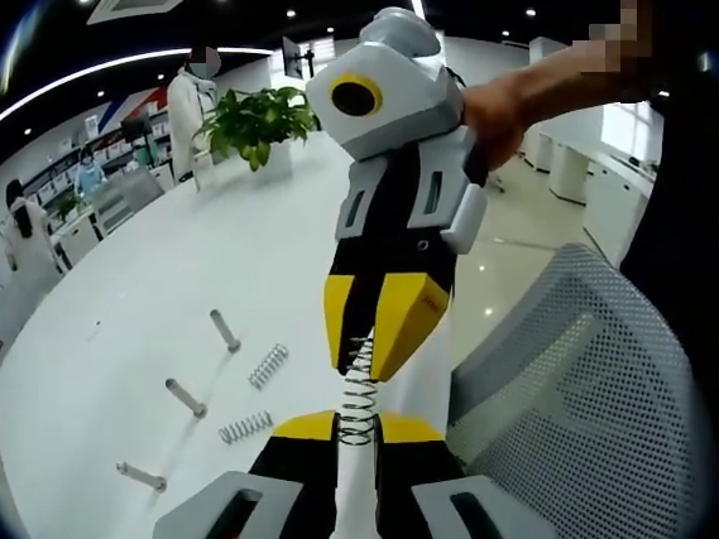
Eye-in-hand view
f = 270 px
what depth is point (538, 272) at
It's roughly 1.591 metres from the lens.
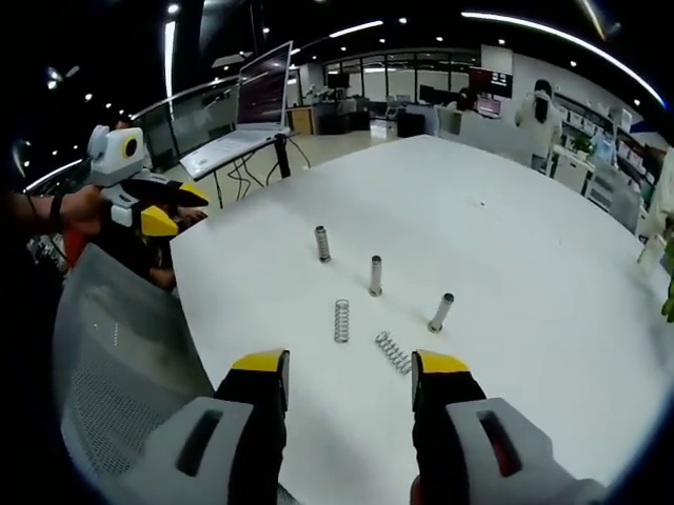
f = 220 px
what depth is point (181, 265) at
It's roughly 0.354 metres from the lens.
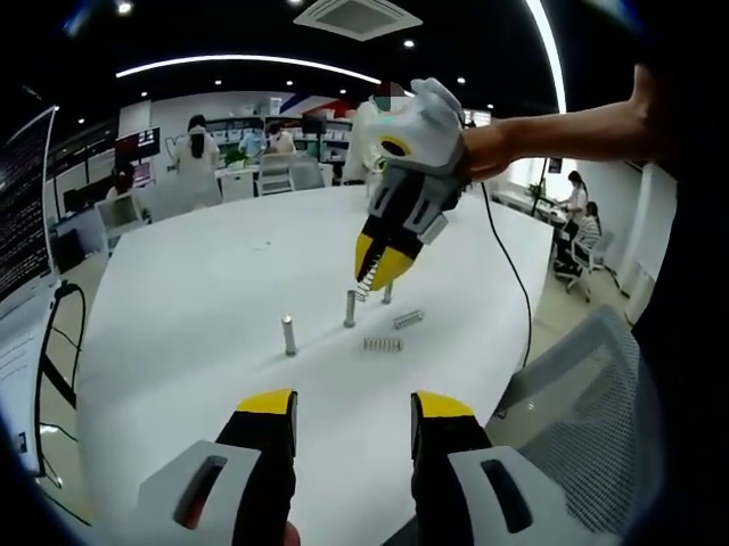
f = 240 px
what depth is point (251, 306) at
It's roughly 0.365 metres from the lens.
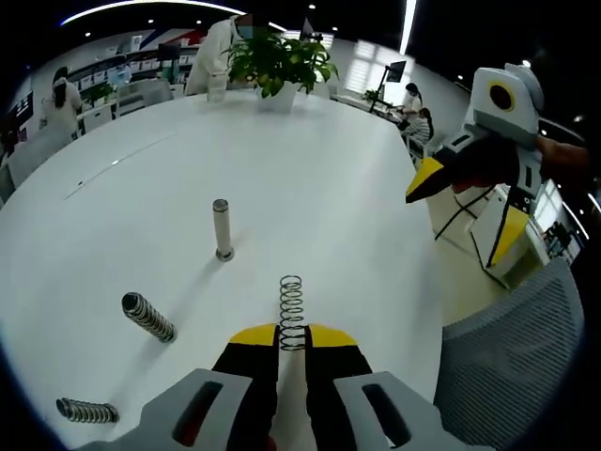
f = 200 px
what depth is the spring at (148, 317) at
It's roughly 0.081 metres from the lens.
